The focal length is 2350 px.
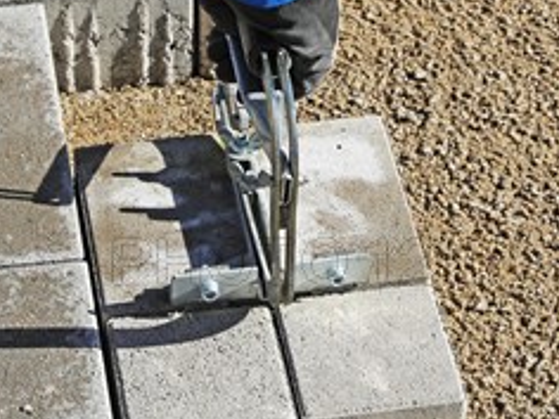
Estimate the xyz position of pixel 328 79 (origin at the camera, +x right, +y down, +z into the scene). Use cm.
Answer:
(9, -24, 440)

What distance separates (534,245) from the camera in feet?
13.5

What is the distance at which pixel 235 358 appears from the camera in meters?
3.66

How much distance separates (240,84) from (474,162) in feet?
2.82

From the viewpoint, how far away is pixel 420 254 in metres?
3.80

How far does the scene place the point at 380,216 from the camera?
3.86m

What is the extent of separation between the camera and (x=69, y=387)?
361 centimetres

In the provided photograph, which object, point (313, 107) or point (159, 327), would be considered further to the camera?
point (313, 107)

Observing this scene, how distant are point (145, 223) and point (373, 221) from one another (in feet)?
1.22

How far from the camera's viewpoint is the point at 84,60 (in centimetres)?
434

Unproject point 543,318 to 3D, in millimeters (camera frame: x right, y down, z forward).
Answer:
(448, 185, 3991)

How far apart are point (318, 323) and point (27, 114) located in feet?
2.19

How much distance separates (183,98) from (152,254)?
658 mm

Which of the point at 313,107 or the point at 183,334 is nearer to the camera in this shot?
the point at 183,334

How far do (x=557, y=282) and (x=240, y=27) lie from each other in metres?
0.97

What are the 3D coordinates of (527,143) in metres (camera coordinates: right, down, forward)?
(0.45, -0.12, 4.30)

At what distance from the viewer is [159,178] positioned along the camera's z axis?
3.91 m

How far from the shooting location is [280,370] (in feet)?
12.0

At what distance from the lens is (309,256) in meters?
3.78

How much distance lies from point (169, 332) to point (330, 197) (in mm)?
387
